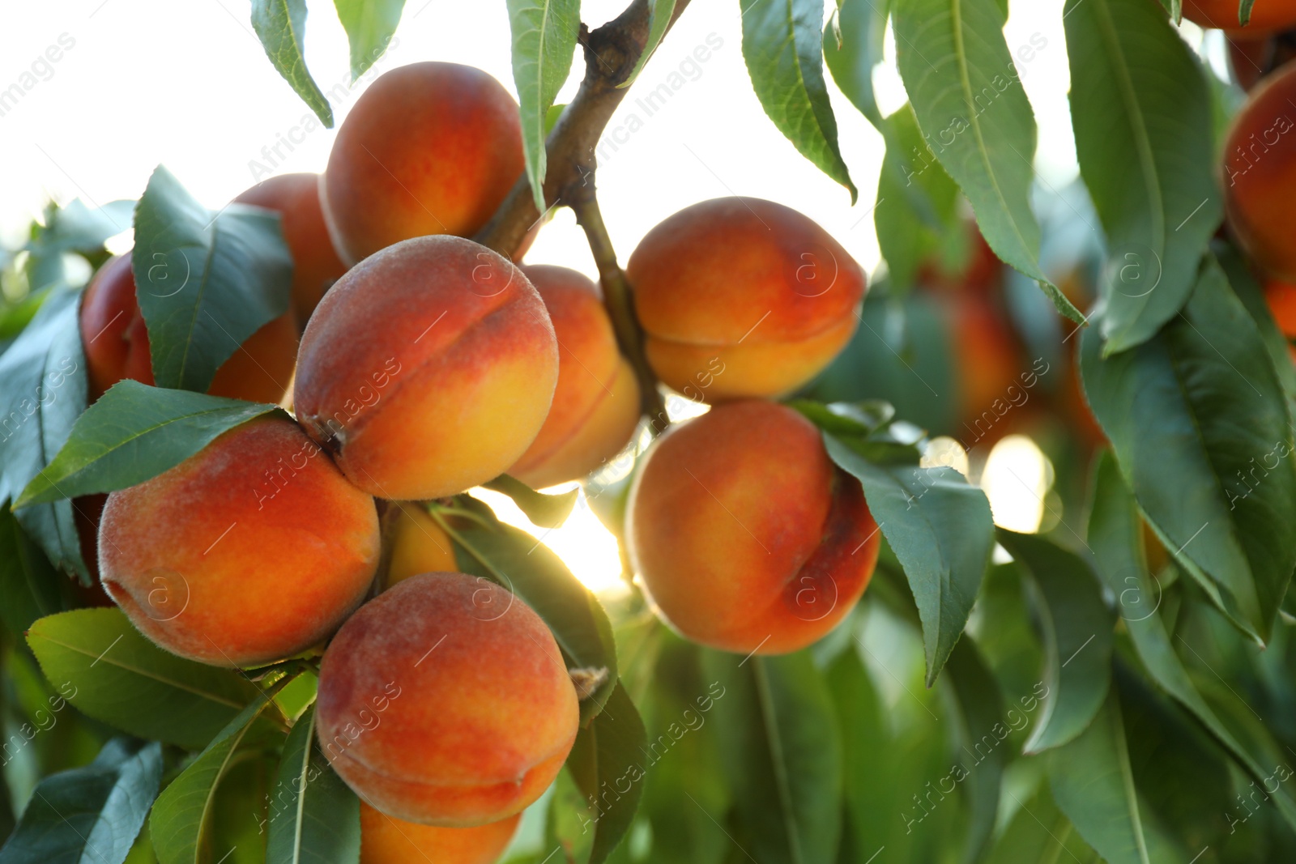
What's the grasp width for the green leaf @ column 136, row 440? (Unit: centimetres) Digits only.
2.4
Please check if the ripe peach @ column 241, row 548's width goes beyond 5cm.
yes
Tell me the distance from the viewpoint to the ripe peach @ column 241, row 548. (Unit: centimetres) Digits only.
38.2
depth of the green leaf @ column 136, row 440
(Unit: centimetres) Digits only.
37.1
